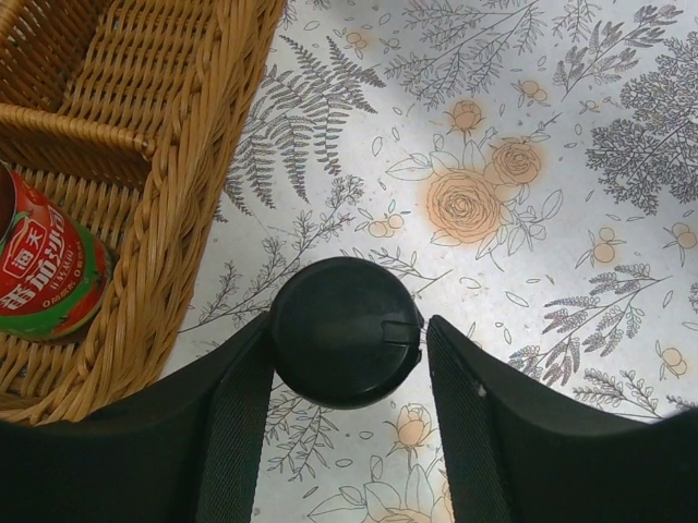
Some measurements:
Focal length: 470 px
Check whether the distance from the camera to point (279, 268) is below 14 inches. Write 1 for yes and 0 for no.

1

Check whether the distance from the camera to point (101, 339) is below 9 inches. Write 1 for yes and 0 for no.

1

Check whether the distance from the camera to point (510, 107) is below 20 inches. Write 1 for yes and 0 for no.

1

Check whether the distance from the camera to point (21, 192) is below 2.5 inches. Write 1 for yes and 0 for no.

0

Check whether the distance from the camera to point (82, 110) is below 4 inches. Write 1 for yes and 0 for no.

0

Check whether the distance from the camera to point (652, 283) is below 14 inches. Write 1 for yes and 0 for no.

1

